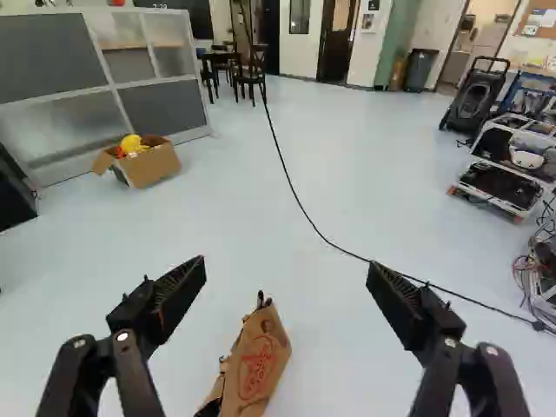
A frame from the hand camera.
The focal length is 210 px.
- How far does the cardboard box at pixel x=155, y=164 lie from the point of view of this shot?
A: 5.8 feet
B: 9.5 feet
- A
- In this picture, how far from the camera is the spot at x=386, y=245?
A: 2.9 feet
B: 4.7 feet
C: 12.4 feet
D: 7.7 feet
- B
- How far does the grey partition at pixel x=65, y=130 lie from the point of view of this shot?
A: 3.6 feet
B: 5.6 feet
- B
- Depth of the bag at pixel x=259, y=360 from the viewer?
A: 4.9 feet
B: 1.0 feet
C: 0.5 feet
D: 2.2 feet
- D
